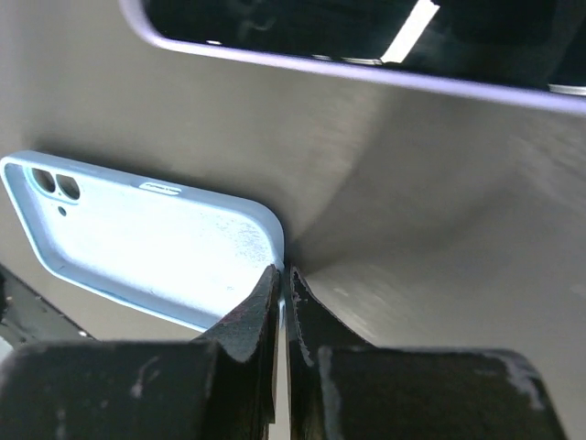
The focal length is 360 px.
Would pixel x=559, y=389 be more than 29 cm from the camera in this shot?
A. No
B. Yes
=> A
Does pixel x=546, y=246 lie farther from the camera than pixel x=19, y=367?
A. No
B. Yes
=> B
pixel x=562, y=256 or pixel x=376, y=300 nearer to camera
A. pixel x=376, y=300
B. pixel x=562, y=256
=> B
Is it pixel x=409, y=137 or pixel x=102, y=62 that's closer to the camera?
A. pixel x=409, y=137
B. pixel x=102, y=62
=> A
